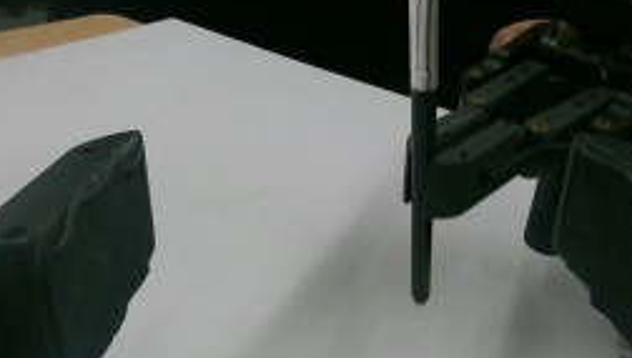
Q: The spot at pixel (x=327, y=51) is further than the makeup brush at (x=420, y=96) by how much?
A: Around 88.5 cm, I think.
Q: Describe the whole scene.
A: A black robotic gripper on the right holds a slim upright rod with a black lower part and a silver upper part over a plain white surface. Dark, worn-looking gripper fingers show at the lower left and right edges. A strip of light brown surface is visible at the upper left, and the background is very dark.
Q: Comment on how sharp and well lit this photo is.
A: The photo is dim and slightly soft, with a nearly black background and faint shadows on the pale surface.
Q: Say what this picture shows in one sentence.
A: A black mechanical gripper holds a thin black and silver handle upright above a white surface, with another gripper's dark fingers in the foreground.
